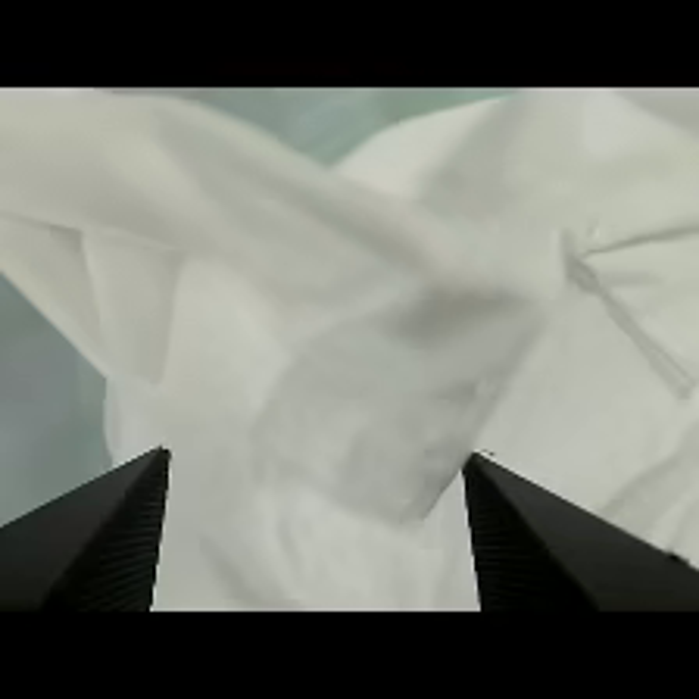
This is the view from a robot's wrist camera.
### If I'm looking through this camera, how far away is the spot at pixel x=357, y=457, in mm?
346 mm.

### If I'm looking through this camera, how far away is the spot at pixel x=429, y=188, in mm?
330 mm.

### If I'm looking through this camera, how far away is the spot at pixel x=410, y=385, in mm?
350 mm.

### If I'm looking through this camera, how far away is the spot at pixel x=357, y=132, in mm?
309 mm.

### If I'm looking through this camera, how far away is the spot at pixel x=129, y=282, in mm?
284 mm.

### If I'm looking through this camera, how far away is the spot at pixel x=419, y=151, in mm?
324 mm.

